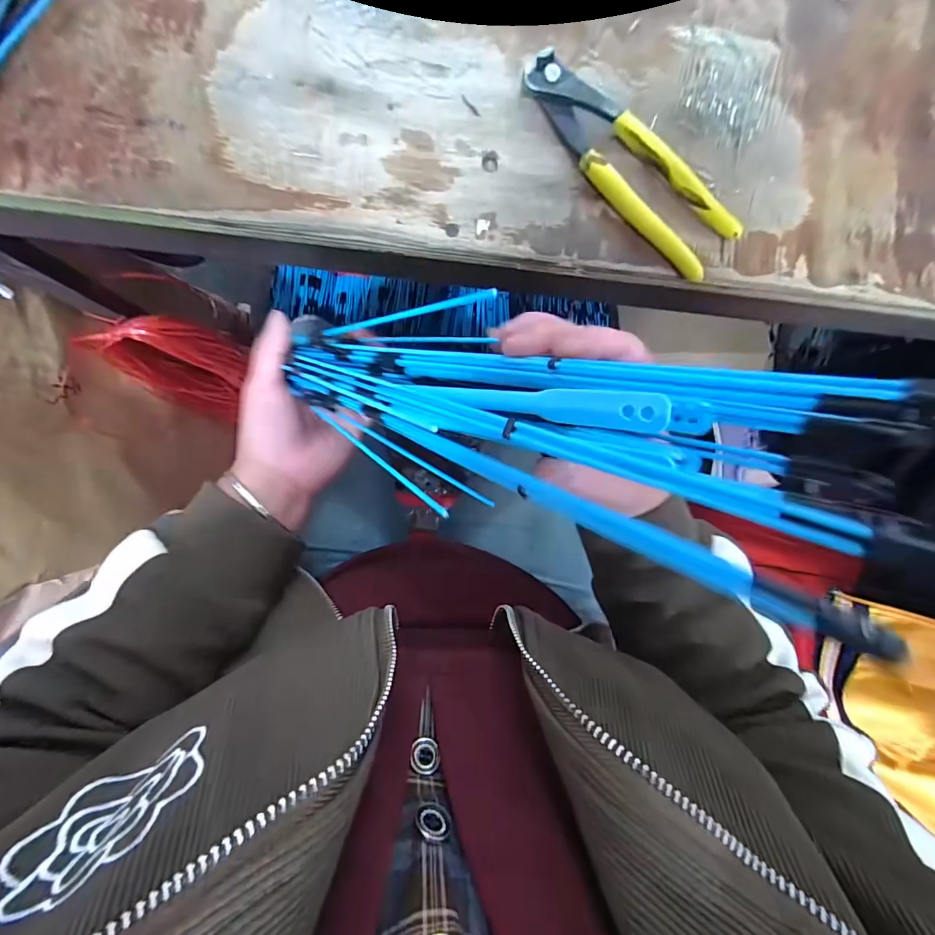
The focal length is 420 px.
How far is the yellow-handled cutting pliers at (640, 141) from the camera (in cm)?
27.5
